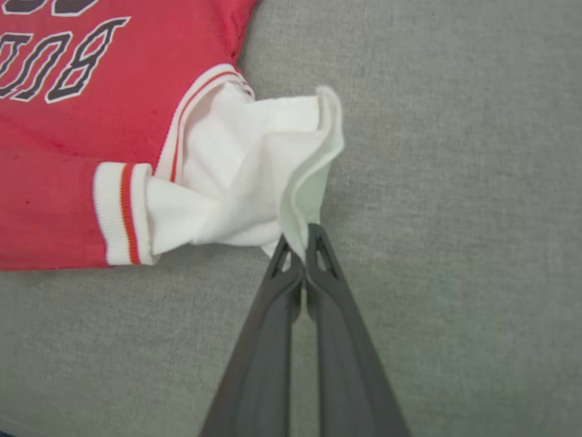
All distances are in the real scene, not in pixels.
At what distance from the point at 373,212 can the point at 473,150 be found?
0.06 m

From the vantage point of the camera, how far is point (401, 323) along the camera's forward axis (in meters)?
0.13

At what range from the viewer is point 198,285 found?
0.474 feet

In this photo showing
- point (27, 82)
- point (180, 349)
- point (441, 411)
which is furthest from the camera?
point (27, 82)

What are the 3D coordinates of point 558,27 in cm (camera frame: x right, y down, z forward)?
(16.5, -11.8, 16.7)

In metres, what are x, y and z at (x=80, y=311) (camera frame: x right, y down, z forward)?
(-0.106, 0.047, 0.149)

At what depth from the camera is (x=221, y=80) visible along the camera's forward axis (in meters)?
0.15

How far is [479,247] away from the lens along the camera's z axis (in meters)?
0.13

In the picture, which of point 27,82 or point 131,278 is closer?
point 131,278

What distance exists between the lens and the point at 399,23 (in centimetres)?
17.4

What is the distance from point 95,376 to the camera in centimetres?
14.0

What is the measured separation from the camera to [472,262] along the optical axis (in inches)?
5.21

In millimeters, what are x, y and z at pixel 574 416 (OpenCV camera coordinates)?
(116, 81, 111)

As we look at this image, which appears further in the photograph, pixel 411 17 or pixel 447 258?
pixel 411 17

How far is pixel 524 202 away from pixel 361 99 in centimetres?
9.6

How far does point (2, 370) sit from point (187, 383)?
9.9 cm

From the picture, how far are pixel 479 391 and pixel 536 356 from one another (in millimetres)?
29

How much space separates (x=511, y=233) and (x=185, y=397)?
0.17 meters

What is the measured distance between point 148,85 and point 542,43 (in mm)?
229

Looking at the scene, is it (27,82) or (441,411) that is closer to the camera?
(441,411)

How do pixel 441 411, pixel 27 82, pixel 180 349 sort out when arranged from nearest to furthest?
pixel 441 411 → pixel 180 349 → pixel 27 82

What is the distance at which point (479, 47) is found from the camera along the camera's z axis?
16.5cm

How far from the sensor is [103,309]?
148 millimetres
